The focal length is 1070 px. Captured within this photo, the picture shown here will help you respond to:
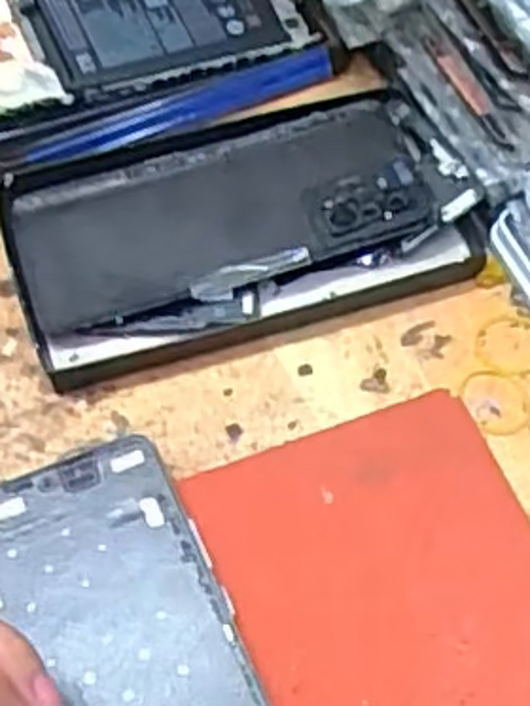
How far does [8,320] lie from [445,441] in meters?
0.17

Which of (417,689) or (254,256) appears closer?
(417,689)

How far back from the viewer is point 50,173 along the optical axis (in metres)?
0.44

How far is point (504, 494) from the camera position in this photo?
0.38 metres

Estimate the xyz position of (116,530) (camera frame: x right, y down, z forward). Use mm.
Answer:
(-49, 59, 358)

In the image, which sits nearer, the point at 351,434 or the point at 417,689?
the point at 417,689

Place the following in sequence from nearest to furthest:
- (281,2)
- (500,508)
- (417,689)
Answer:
(417,689), (500,508), (281,2)

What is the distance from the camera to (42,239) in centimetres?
43.6

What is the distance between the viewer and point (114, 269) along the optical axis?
1.394ft

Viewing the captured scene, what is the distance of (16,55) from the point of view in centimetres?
45.9

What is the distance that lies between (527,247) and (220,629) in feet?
0.63

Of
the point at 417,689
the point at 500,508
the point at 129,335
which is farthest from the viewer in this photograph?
the point at 129,335

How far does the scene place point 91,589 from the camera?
347mm

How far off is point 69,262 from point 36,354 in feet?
0.14

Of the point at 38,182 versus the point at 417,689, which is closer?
the point at 417,689

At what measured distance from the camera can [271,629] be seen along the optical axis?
34.4 cm

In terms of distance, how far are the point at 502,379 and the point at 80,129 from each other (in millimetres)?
197

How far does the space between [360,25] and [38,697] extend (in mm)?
311

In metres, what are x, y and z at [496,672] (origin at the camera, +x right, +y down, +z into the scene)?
(0.074, 0.103, 0.332)

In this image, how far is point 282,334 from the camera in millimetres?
412

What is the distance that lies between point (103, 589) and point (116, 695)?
0.115 ft

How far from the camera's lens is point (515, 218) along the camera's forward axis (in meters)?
0.42

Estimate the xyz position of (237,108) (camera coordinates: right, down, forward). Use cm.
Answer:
(-1.1, -10.1, 46.0)
